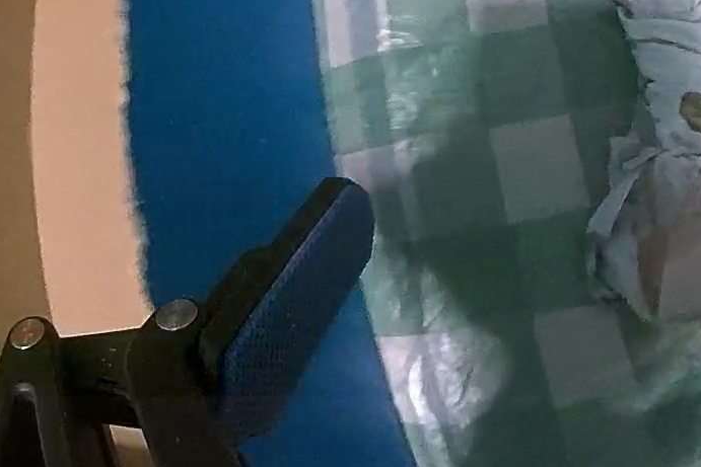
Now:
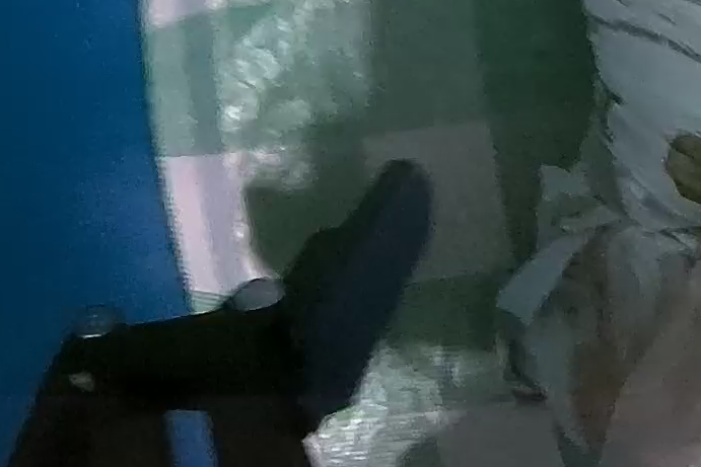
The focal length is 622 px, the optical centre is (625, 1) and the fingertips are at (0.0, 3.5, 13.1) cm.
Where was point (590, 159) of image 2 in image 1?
[638, 123]
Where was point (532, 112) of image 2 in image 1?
[598, 106]
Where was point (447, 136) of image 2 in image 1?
[544, 124]
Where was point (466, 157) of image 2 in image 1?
[556, 137]
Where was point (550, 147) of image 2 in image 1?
[613, 126]
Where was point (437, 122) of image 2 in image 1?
[537, 115]
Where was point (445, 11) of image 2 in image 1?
[539, 46]
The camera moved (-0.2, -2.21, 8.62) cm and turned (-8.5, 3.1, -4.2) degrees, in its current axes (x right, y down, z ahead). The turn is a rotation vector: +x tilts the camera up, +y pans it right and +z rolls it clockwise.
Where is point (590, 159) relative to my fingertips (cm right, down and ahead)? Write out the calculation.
Match in image 1: (638, 123)
Lens distortion: small
Corrected for the turn = (638, 123) rotated by (8.5, -3.1, 4.2) degrees = (599, 29)
Parallax in y = 29 - 159 = -130 px
Pixels from centre = 29 - 1 = 28 px
Depth = (focal length * move down - pixels from centre * move ahead) / parallax = (622 * (-2.21) - 28 * 8.62) / (-130) = (-1374.62 - 241.36) / (-130) = -1615.98 / (-130) = 12.4 cm
Right of the camera = (x - centre x) * depth / focal length = (590 - 625) * 12.4 / 622 = -0.7 cm
Down from the camera = (y - centre y) * depth / focal length = (159 - 1) * 12.4 / 622 = 3.1 cm
Offset = (right, down, depth) - fingertips = (-0.7, 3.1, 12.4) - (0.0, 3.5, 13.1) = (-0.7, -0.4, -0.7) cm
Would closing now pinch that exact spot? yes
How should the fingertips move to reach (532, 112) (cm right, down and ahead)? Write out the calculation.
Match in image 1: (598, 106)
Lens distortion: small
Corrected for the turn = (598, 106) rotated by (8.5, -3.1, 4.2) degrees = (561, 10)
Parallax in y = 10 - 112 = -102 px
Pixels from centre = 10 - 1 = 9 px
Depth = (focal length * move down - pixels from centre * move ahead) / parallax = (622 * (-2.21) - 9 * 8.62) / (-102) = (-1374.62 - 77.58) / (-102) = -1452.2 / (-102) = 14.2 cm
Right of the camera = (x - centre x) * depth / focal length = (532 - 625) * 14.2 / 622 = -2.1 cm
Down from the camera = (y - centre y) * depth / focal length = (112 - 1) * 14.2 / 622 = 2.5 cm
Offset = (right, down, depth) - fingertips = (-2.1, 2.5, 14.2) - (0.0, 3.5, 13.1) = (-2.1, -1.0, 1.1) cm
Would closing now pinch that exact spot? maybe
